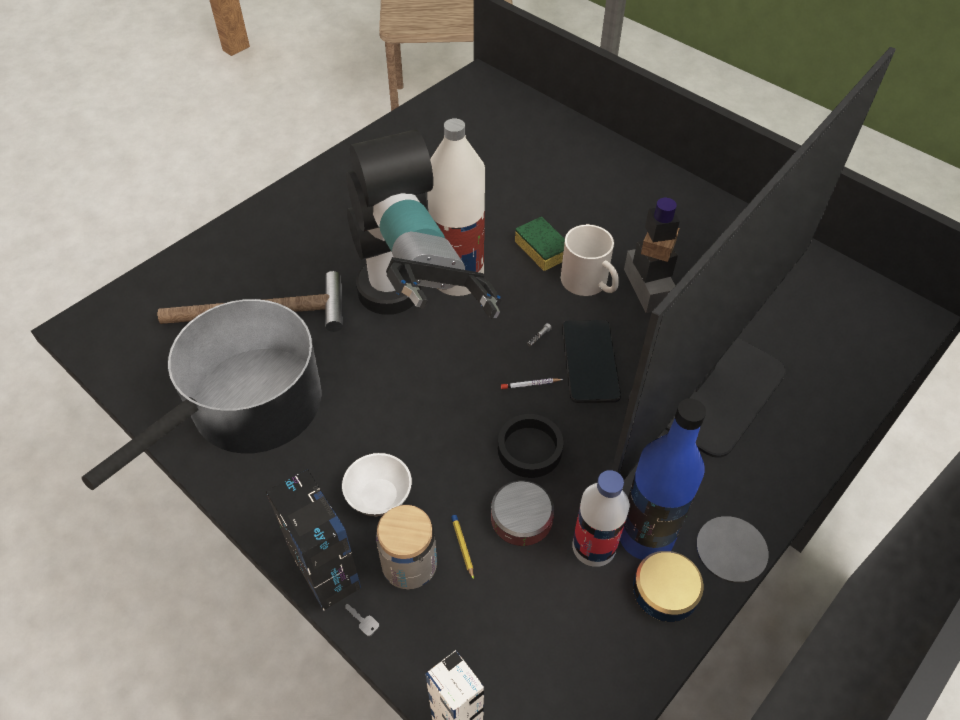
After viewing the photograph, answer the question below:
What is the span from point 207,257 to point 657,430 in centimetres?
83.4

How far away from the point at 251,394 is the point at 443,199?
16.30 inches

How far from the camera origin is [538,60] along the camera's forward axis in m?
1.704

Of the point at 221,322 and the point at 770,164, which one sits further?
the point at 770,164

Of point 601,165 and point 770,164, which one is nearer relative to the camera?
point 770,164

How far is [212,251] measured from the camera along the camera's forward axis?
1.464 metres

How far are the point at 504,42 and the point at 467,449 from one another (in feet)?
3.121

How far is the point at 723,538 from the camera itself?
1130 millimetres

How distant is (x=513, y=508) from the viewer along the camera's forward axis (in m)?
1.122

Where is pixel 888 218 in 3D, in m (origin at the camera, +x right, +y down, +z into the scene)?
(0.666, -0.231, 1.364)

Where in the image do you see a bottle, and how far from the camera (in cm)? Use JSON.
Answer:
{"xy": [665, 484], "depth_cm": 96.4}

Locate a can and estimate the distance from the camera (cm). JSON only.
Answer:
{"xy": [667, 586], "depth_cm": 105.6}

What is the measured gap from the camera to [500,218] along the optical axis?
1.518m

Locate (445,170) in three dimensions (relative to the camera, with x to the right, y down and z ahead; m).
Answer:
(-0.050, -0.274, 1.210)

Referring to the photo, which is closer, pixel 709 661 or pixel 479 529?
pixel 479 529

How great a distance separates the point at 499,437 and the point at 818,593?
3.994ft

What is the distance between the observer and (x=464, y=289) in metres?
1.393

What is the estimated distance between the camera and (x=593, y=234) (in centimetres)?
139.4

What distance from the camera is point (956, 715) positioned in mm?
1845
